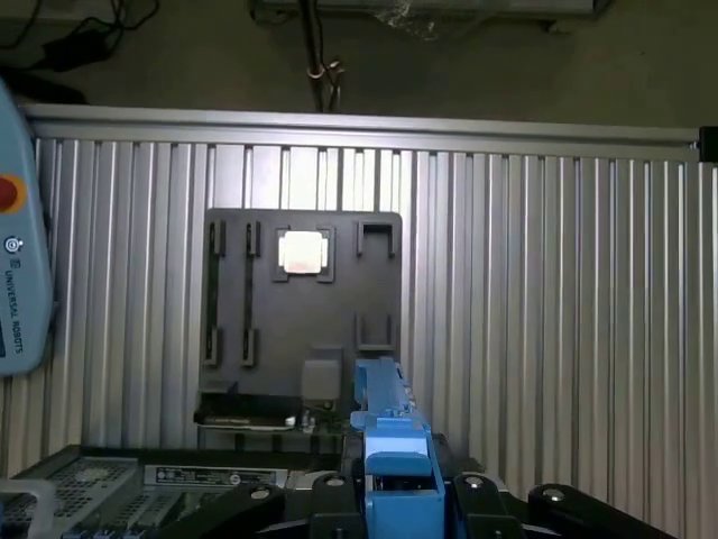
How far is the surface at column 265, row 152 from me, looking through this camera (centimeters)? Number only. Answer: 46.7
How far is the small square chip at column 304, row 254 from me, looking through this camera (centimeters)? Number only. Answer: 44.4
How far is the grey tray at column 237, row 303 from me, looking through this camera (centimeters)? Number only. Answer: 45.1
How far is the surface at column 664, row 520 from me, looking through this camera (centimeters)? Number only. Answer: 46.5
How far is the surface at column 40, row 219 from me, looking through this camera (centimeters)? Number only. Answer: 42.3
